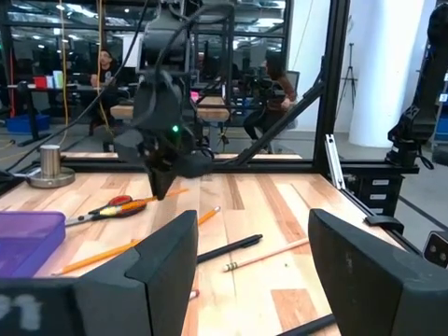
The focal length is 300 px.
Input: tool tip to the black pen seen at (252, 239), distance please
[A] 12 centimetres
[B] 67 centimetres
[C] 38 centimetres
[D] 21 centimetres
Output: C
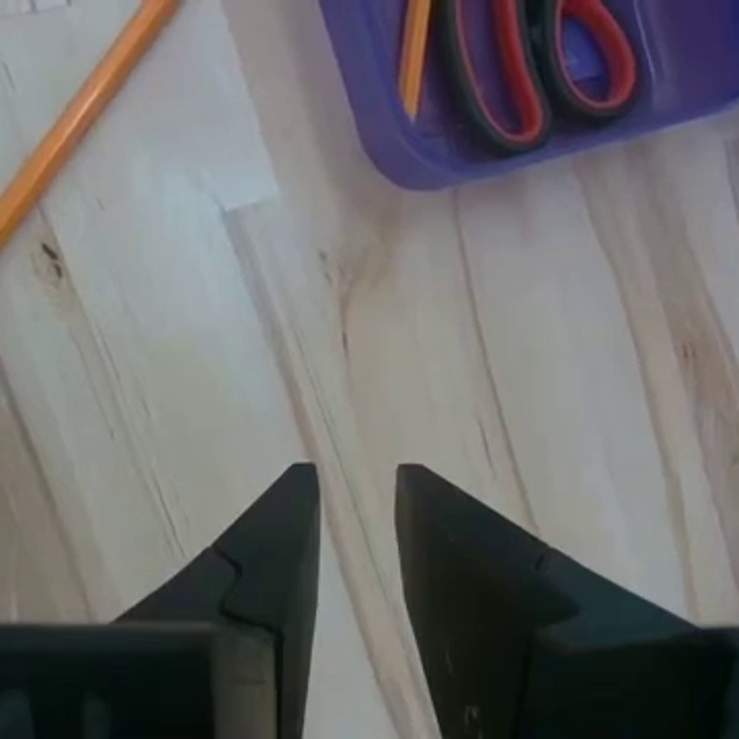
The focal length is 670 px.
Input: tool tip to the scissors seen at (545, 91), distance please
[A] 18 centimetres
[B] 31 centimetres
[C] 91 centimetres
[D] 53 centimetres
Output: A
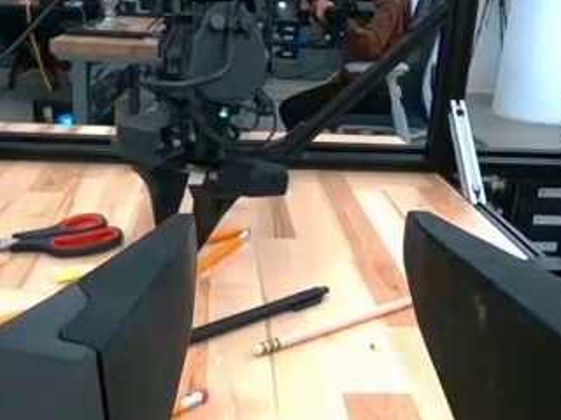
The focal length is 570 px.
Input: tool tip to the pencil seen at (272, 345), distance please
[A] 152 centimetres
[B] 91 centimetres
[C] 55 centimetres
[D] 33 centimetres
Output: D
